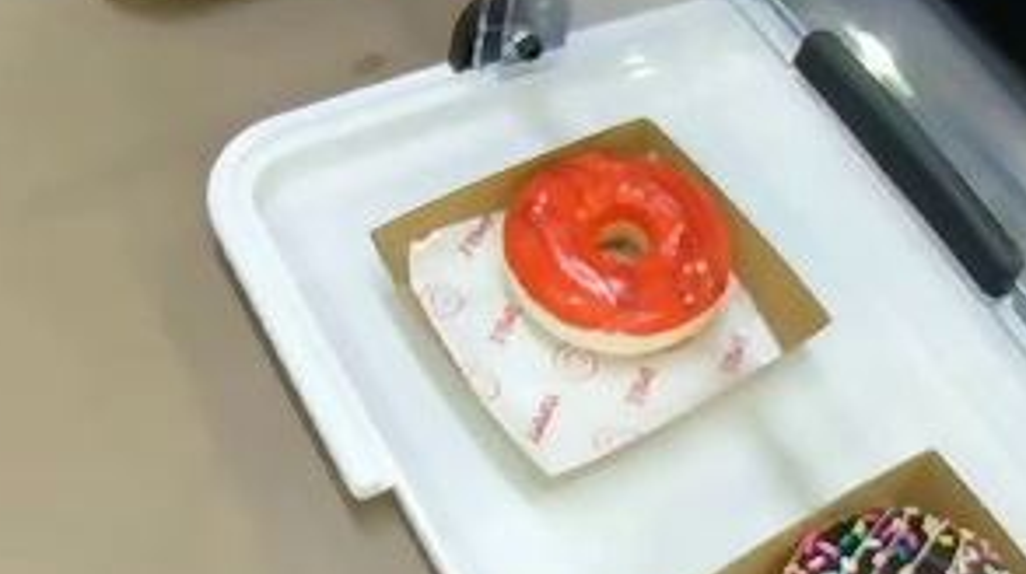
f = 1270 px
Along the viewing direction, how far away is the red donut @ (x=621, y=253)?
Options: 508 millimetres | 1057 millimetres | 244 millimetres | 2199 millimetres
508 millimetres
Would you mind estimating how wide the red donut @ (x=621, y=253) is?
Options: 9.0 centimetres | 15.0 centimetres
9.0 centimetres
